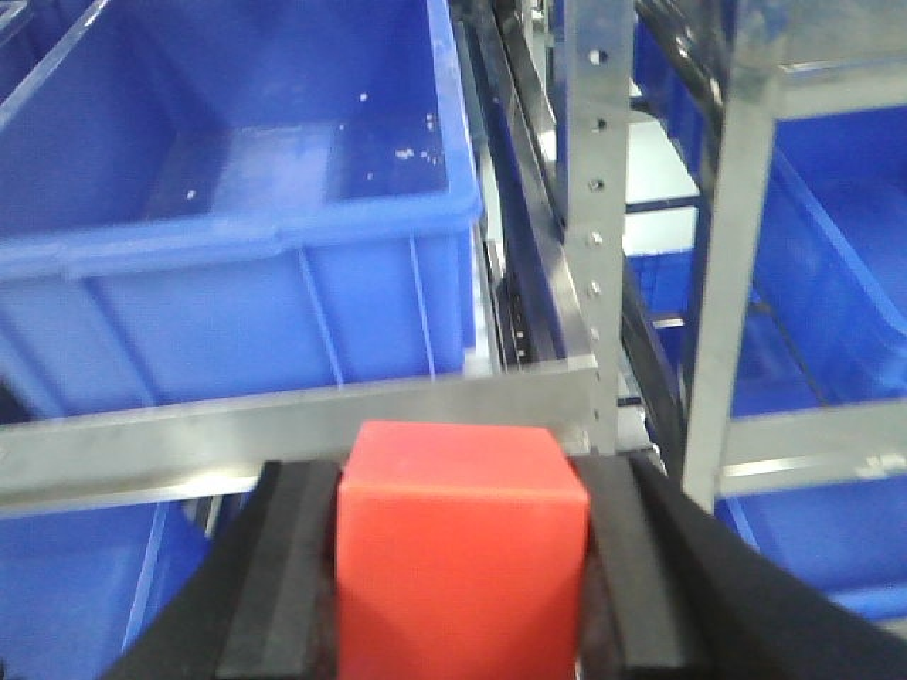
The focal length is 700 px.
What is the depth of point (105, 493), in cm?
57.0
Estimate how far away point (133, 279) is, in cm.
45.0
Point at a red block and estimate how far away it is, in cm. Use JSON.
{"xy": [459, 560], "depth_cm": 9.5}
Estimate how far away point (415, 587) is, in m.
0.097
